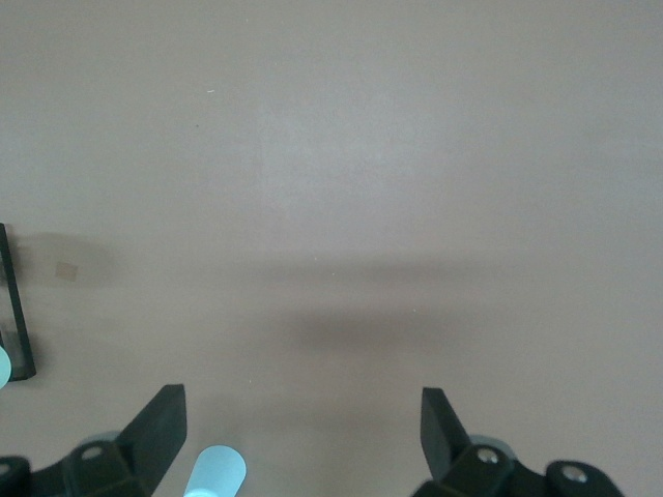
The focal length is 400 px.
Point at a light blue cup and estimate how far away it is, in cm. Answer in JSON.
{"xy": [220, 468], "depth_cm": 55.3}
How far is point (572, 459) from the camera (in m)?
0.577
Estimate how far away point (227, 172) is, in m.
0.540
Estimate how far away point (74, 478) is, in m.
0.097
